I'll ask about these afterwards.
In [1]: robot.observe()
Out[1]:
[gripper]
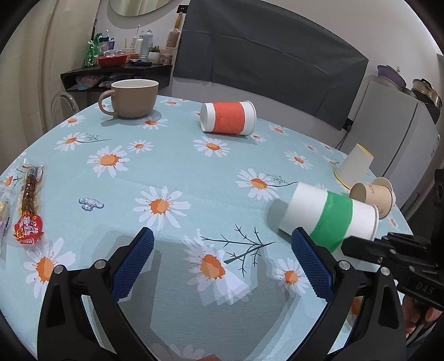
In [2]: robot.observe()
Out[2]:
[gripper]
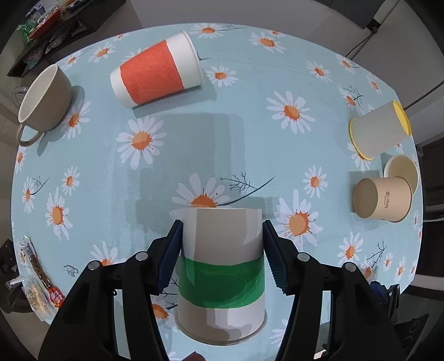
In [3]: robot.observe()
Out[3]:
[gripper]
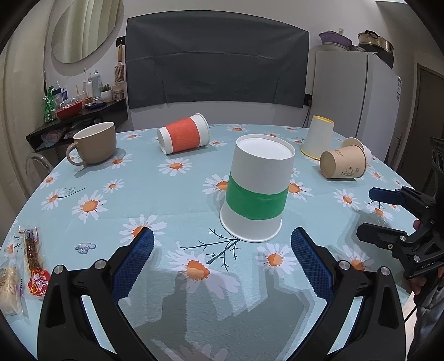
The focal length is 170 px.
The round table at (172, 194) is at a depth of 8.9 inches.
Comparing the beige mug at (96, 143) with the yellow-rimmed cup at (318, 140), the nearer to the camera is the beige mug.
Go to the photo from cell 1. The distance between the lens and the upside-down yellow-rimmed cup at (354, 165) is 11.3 inches.
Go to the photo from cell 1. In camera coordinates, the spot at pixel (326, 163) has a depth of 14.6 inches.
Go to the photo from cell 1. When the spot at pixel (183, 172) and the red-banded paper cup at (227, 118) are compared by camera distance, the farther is the red-banded paper cup at (227, 118).
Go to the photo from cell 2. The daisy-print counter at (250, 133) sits 7.2 inches from the camera.
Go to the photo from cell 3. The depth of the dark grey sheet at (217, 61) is 31.9 inches.
